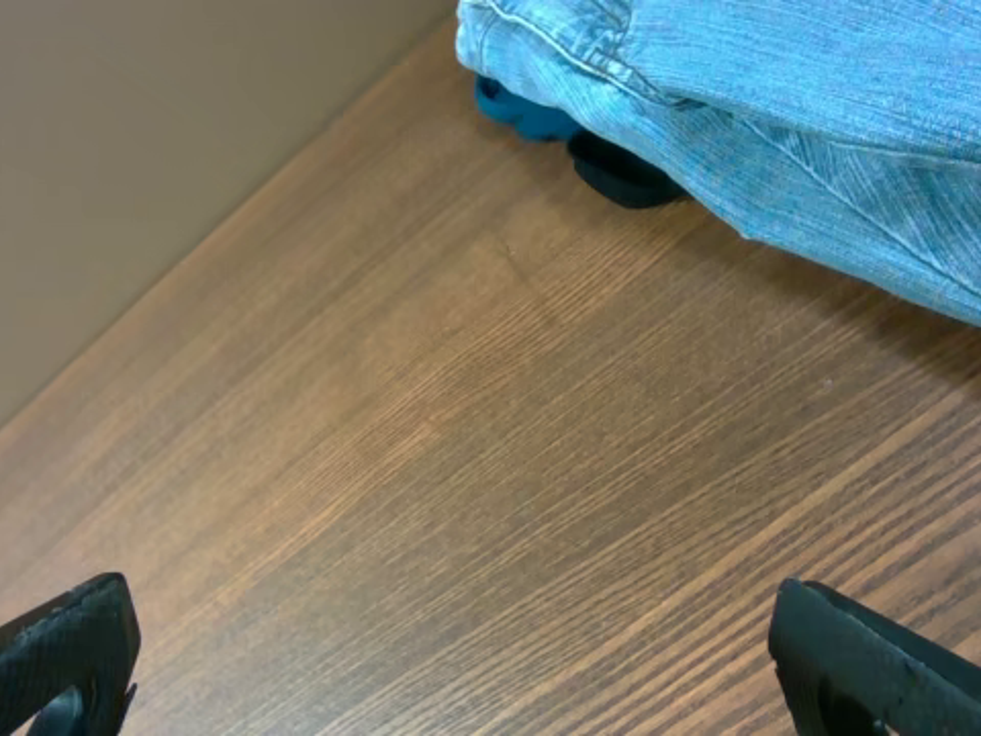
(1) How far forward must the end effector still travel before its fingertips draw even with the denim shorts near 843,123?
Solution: about 5.0 inches
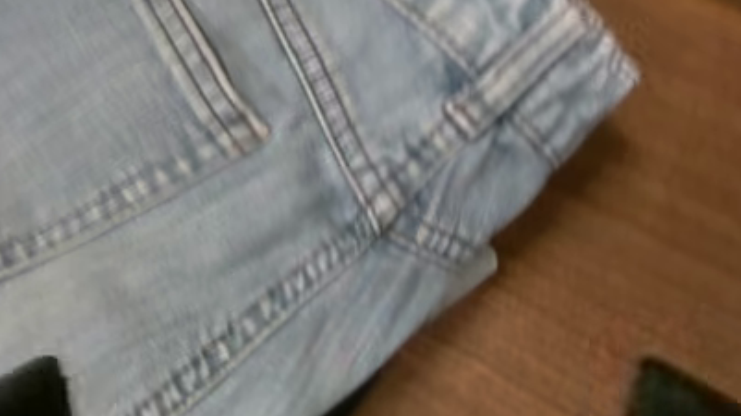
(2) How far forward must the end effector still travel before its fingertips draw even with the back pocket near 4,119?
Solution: about 4.6 inches
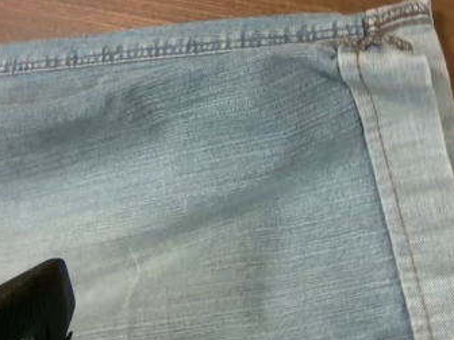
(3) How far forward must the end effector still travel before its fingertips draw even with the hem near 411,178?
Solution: about 4.1 inches
